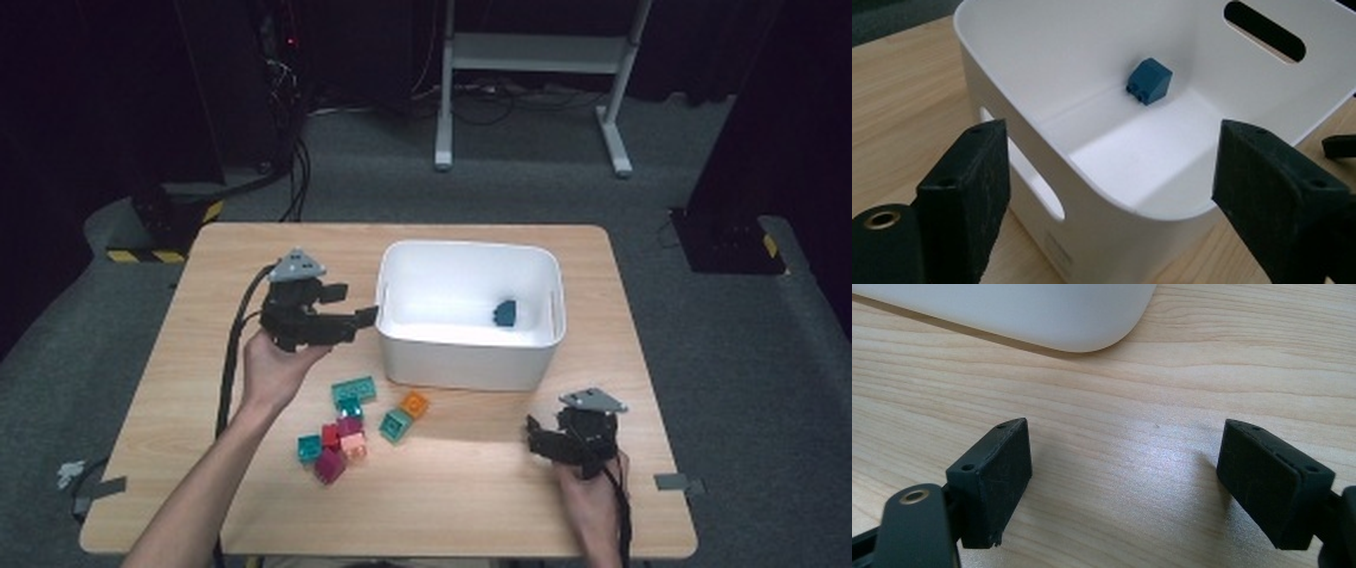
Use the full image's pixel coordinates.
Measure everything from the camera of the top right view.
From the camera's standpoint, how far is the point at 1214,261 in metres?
0.302

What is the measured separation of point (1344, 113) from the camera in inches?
17.52

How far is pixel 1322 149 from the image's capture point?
0.402m

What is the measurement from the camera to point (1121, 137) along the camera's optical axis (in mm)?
355

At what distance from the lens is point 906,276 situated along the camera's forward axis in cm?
5.2

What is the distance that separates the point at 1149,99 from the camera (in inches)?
15.01

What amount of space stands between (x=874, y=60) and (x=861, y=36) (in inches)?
46.55

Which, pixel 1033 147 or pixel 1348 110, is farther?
pixel 1348 110

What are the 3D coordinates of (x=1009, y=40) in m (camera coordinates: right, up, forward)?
(-0.067, 0.072, 0.256)

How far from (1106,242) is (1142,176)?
163 millimetres

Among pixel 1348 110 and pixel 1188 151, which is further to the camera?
pixel 1348 110

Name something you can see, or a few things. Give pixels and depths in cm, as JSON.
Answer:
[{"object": "small blue brick", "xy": [1149, 81], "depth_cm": 37.6}]

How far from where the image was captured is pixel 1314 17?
298 millimetres

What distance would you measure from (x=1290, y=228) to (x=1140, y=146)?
28.0 cm

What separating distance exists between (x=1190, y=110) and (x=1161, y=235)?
9.92 inches

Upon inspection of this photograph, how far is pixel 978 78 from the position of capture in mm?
189

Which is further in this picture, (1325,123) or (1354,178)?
(1325,123)

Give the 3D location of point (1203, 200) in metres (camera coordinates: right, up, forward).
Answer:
(0.085, -0.051, 0.329)
